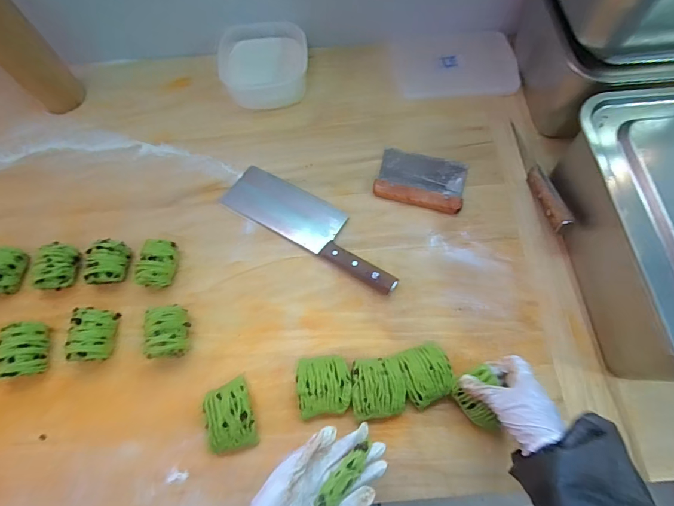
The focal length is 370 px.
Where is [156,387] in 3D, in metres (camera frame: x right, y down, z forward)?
(-0.259, 0.193, 0.531)

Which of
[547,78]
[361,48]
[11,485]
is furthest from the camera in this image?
[361,48]

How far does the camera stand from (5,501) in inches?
18.27

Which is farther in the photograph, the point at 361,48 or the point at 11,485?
the point at 361,48

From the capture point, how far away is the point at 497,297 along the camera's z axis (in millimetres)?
548

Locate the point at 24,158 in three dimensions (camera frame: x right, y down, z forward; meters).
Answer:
(-0.564, -0.170, 0.669)

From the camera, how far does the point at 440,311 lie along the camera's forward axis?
0.545 m

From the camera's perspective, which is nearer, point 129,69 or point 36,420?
point 36,420

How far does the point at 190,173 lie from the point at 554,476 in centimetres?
65.3

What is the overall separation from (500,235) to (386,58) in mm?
402

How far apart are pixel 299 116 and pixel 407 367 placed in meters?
0.482

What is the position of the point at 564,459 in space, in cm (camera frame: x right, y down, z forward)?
(21.4, 19.3, 34.8)

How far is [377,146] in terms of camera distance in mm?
673

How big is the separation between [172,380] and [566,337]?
1.879ft

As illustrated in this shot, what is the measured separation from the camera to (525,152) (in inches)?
25.45

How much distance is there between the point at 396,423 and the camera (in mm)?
497

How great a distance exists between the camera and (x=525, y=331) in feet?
1.758

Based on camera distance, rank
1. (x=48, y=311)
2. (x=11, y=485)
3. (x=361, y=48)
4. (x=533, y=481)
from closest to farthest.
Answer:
(x=533, y=481), (x=11, y=485), (x=48, y=311), (x=361, y=48)

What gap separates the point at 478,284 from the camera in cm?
55.5

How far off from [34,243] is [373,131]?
60.2 cm

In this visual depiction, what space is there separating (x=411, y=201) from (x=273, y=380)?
1.149ft

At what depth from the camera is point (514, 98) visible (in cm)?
69.0

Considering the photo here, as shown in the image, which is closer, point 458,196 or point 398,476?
point 398,476
